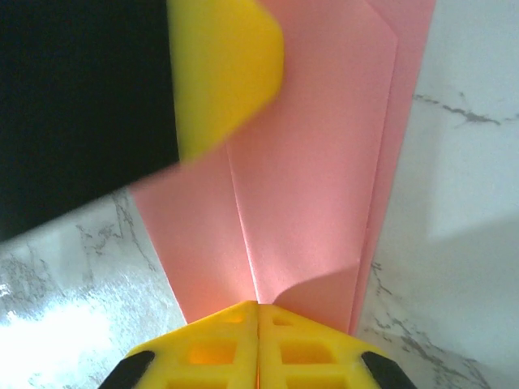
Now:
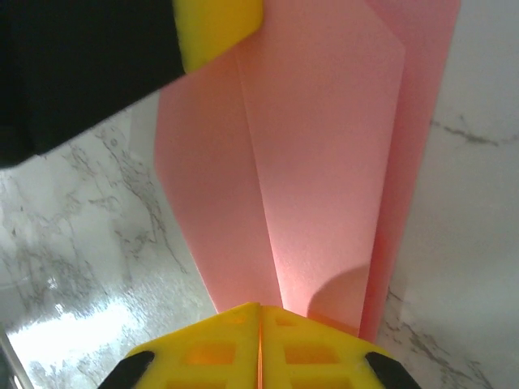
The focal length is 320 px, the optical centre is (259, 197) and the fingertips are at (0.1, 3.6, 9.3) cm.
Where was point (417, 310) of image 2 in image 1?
[409, 306]
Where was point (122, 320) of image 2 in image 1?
[81, 325]
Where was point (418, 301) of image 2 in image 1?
[410, 296]
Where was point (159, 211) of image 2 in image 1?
[126, 202]
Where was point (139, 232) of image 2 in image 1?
[103, 226]
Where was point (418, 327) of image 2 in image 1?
[410, 323]
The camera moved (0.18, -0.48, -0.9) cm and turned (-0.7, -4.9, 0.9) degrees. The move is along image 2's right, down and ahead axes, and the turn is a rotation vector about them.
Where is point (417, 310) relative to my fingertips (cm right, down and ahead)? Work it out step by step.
Same point in image 1: (409, 306)
Lens distortion: small
Without the rotation = (409, 306) rotated by (0.7, 4.9, -0.9) degrees = (445, 304)
Shift in x = 445 − 417 = 28 px
Pixels from centre = 445 − 259 = 186 px
Depth = (focal length × move right − pixels from centre × move ahead) ÷ shift = (320 × 0.18 − 186 × (-0.9)) ÷ 28 = (57.6 − (-167.4)) ÷ 28 = 225 ÷ 28 = 8.0 cm
Right of the camera = (x − centre x) × depth ÷ focal length = (417 − 259) × 8.0 ÷ 320 = 4.0 cm
Down from the camera = (y − centre y) × depth ÷ focal length = (310 − 197) × 8.0 ÷ 320 = 2.8 cm
From the fingertips = (right, down, depth) − fingertips = (4.0, 2.8, 8.0) − (0.1, 3.6, 9.3) = (3.9, -0.8, -1.3) cm
Between the fingers? maybe
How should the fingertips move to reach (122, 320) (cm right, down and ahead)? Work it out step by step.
Same point in image 1: (81, 325)
Lens distortion: small
Without the rotation = (81, 325) rotated by (0.7, 4.9, -0.9) degrees = (118, 318)
Shift in x = 118 − 122 = -4 px, too small to triangulate
Estimated depth ≈ 16.4 cm
Right of the camera = (x − centre x) × depth ÷ focal length = (122 − 259) × 16.4 ÷ 320 = -7.0 cm
Down from the camera = (y − centre y) × depth ÷ focal length = (320 − 197) × 16.4 ÷ 320 = 6.3 cm
From the fingertips = (right, down, depth) − fingertips = (-7.0, 6.3, 16.4) − (0.1, 3.6, 9.3) = (-7.1, 2.7, 7.1) cm
Between the fingers? no
